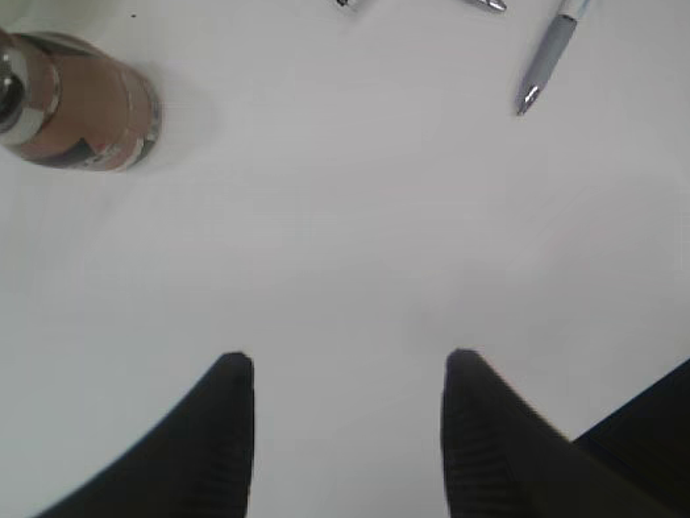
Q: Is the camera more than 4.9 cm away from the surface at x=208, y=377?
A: yes
